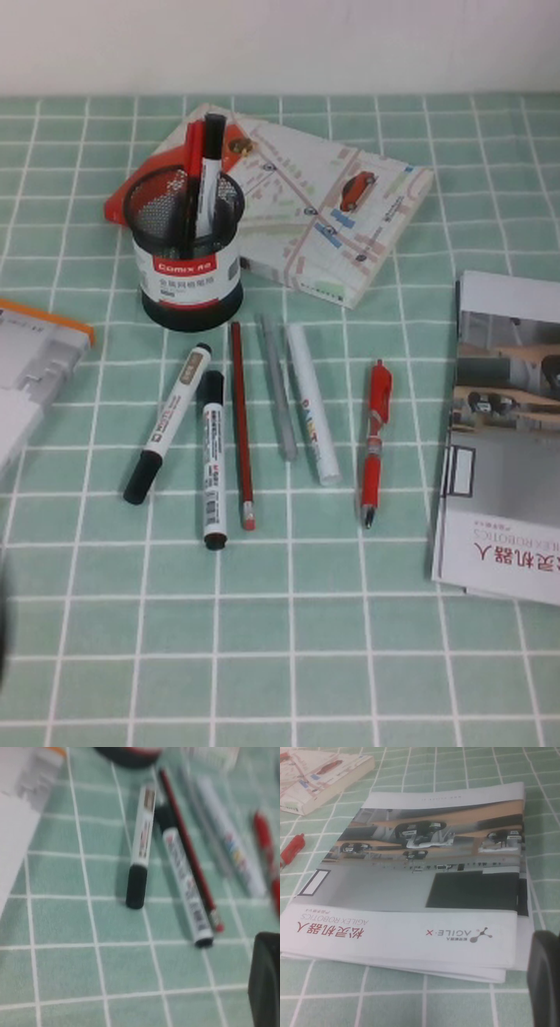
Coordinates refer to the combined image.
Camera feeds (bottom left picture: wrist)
Report the depth value at the pen at (139, 843). Use mm. Number only.

391

Hey, how wide's the pen at (139, 843)? Use mm. Number only.

16

